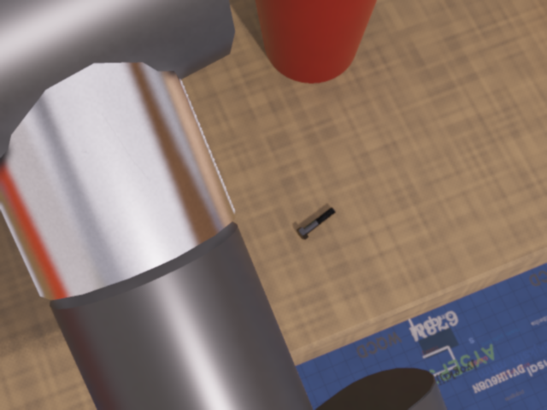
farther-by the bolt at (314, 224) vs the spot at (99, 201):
274 mm.
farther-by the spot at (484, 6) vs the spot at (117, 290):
325 mm.
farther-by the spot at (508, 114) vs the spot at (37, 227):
298 mm.
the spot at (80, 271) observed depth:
225 mm.
